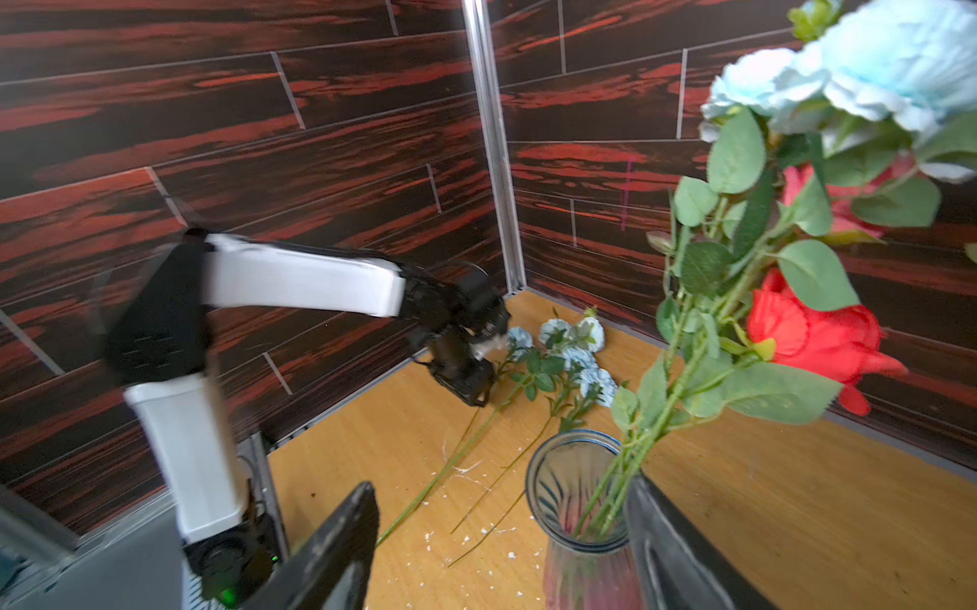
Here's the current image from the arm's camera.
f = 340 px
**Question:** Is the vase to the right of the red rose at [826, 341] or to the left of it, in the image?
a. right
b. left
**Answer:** b

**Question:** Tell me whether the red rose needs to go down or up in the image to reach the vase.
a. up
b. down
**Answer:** b

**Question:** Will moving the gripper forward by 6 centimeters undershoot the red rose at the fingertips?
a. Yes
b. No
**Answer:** a

